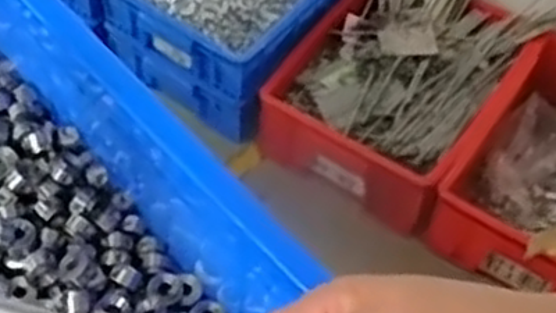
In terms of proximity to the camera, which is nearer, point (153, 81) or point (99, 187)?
point (99, 187)

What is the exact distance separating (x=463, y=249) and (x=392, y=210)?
0.120 m

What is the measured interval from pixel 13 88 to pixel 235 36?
36.65 inches

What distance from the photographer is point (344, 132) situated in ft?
4.811

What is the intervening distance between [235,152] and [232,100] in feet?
0.356

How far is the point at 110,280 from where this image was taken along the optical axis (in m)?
0.504

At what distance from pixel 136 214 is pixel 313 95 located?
981 millimetres

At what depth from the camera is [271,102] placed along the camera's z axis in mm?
1450

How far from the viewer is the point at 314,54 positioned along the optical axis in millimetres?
1572

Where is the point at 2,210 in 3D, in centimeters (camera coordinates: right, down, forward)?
(-15.7, 3.1, 52.5)

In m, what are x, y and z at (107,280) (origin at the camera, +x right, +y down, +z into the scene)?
(-0.093, 0.067, 0.504)

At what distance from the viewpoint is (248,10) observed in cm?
153.0

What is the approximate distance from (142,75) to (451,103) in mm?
533

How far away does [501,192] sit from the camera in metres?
1.472

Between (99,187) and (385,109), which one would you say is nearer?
(99,187)

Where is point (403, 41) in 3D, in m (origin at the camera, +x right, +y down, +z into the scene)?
(0.207, -0.190, 1.543)

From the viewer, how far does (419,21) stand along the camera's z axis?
1.571 meters

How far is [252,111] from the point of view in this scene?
1.492m

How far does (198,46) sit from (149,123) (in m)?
1.002

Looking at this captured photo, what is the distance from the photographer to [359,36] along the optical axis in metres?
1.561
